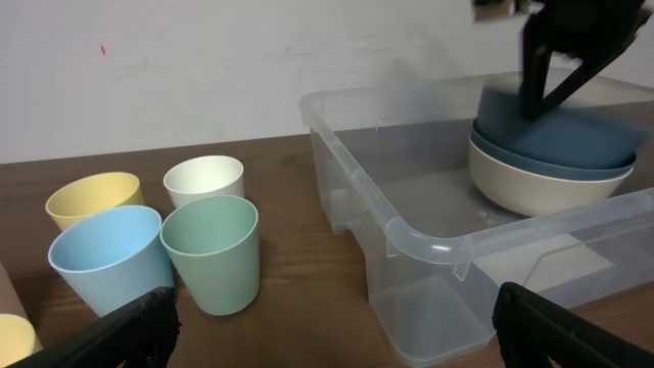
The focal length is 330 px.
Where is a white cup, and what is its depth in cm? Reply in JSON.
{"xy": [207, 177], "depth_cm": 36.5}
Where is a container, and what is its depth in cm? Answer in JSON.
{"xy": [448, 245], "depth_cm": 16.3}
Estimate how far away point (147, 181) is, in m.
0.49
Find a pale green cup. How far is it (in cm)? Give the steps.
Position in the image: (209, 234)
Opposite edges: (208, 197), (211, 314)
Apparent size = √((211 − 208)² + (314 − 197)²) = 117 px
Real size ≈ 10.1 cm
Depth = focal length × real size ÷ apparent size = 330 × 10.1 ÷ 117 = 28.5 cm
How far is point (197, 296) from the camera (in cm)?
27.5
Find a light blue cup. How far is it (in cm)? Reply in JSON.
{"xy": [126, 271], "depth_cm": 23.9}
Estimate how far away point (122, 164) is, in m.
0.54
